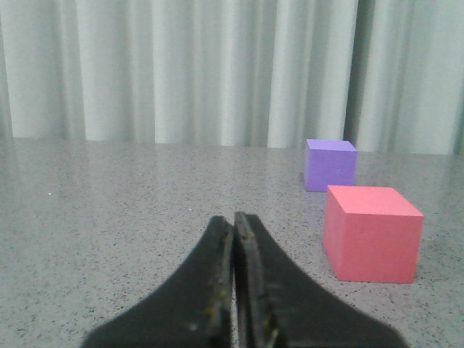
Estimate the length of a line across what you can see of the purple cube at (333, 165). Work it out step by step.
Physical size: about 6.6 cm
Edges: (304, 165), (356, 165)
Size in the image = 356 - 304 = 52 px
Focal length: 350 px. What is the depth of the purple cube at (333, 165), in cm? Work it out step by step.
Distance from the camera = focal length * physical size / size in the image = 350 * 6.6 / 52 = 44.4 cm
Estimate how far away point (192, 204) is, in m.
0.432
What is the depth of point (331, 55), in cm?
67.2
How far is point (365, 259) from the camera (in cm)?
28.6
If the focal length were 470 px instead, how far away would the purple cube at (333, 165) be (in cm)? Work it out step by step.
Distance from the camera = focal length * physical size / size in the image = 470 * 6.6 / 52 = 59.7 cm
